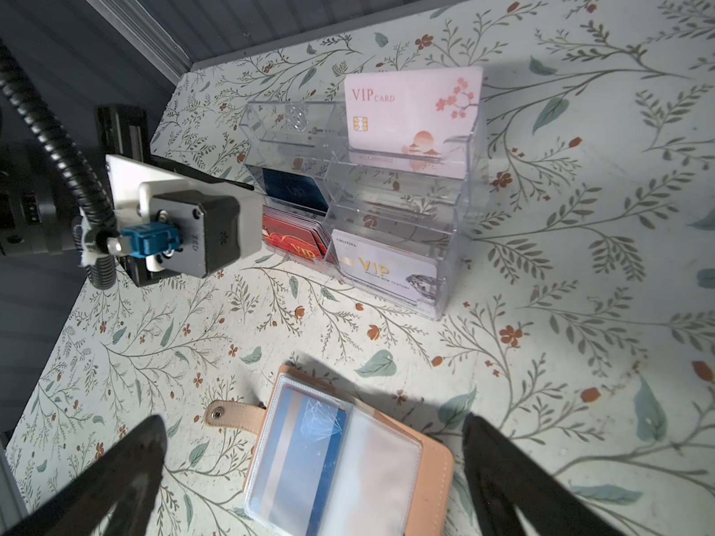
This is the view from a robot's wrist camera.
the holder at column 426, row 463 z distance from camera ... 19.2 centimeters
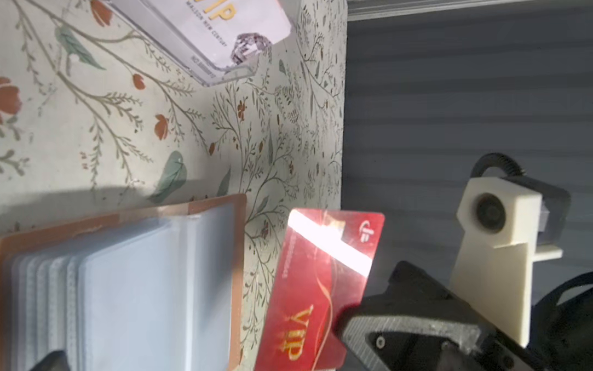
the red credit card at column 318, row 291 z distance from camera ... 18.7 centimeters
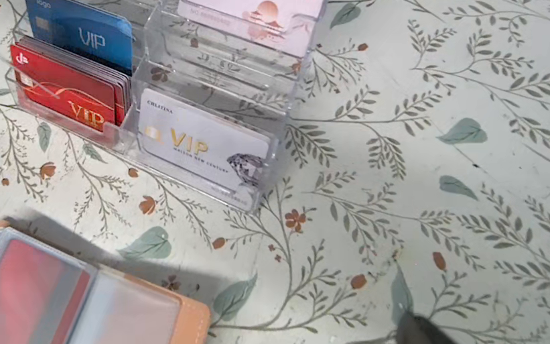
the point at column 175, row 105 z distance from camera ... 27.5 centimeters
